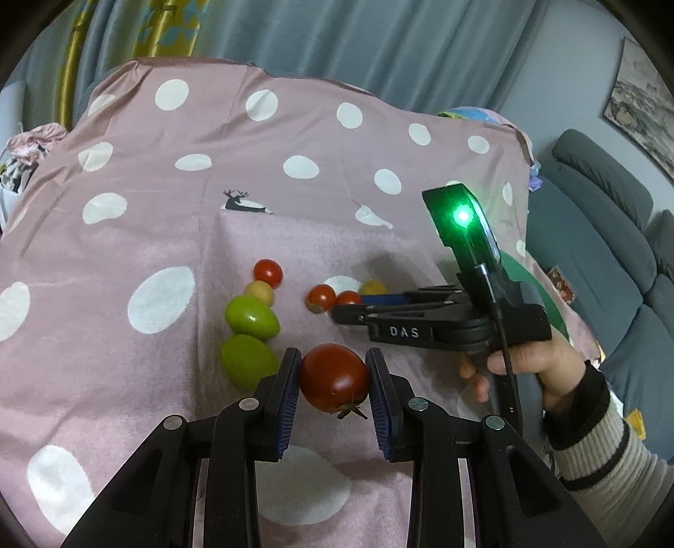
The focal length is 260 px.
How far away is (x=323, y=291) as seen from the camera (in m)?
0.245

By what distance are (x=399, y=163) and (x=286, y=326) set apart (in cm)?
50.2

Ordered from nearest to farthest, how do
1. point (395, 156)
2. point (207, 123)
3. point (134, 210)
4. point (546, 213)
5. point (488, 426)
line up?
point (488, 426) < point (134, 210) < point (207, 123) < point (395, 156) < point (546, 213)

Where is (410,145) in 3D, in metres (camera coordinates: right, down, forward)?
(0.187, -0.355, 0.559)

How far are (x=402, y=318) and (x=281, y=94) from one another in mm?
511

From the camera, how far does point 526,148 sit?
55.1 centimetres

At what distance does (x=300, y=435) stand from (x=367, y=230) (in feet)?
0.860

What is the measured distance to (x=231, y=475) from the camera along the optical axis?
1.88 inches

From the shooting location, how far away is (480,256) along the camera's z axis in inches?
5.25

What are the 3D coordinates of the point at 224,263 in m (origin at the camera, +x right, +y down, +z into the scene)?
(-0.104, -0.023, 0.228)

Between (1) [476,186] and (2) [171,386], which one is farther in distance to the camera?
(1) [476,186]

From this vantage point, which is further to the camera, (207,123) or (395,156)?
(395,156)

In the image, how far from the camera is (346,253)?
12.28 inches

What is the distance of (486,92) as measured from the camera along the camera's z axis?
0.932m

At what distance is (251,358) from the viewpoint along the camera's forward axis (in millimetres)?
164

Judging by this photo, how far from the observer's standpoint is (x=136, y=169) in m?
0.299

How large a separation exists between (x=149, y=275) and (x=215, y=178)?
23.4cm

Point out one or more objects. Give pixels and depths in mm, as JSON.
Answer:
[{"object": "large dark tomato", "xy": [333, 377], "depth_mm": 99}]
